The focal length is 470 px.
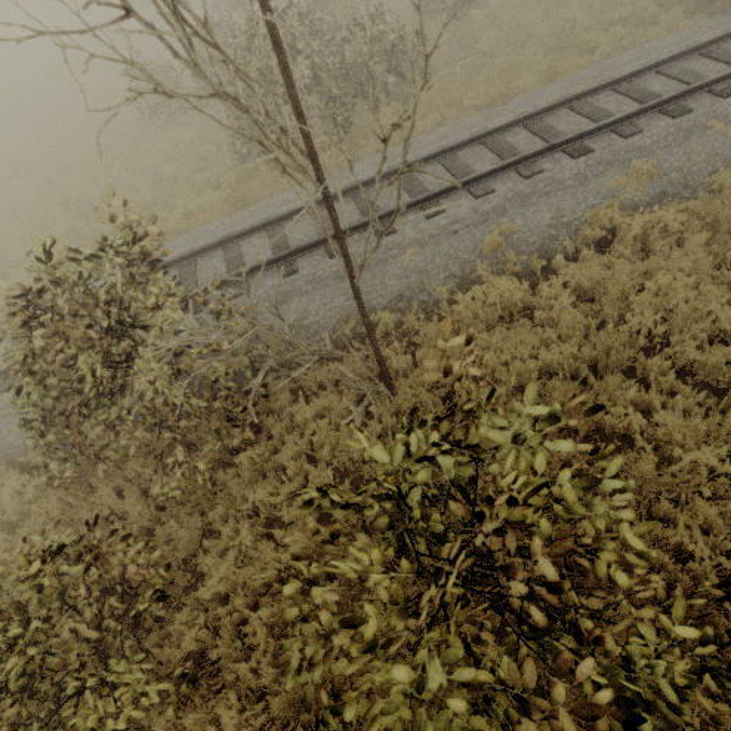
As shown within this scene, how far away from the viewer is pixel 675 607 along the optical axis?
2.82 metres

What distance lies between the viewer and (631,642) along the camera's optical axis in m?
2.78

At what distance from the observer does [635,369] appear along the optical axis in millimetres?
6891

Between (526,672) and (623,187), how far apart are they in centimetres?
910

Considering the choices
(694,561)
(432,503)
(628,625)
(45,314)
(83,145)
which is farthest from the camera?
(83,145)

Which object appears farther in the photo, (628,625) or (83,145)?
(83,145)

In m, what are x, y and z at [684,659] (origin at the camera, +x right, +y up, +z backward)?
(1.88, -1.73, -2.66)

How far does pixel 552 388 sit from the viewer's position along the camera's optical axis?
6740mm

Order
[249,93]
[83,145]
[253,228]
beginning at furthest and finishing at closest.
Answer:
[83,145] → [249,93] → [253,228]

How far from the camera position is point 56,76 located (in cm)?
3188

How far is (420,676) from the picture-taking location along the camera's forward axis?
7.60ft

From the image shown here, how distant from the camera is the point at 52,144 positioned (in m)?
20.7

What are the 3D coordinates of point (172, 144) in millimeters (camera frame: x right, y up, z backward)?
(-7091, 8018, -18042)

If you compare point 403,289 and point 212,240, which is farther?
point 212,240

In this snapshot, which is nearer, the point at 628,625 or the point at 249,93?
the point at 628,625

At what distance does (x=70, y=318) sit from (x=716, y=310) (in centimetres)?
845

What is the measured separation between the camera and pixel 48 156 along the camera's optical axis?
20225mm

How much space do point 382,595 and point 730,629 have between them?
170 inches

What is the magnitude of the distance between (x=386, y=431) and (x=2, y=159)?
23.6 meters

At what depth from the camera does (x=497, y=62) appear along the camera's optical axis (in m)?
14.2

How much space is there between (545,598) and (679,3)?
17439 mm
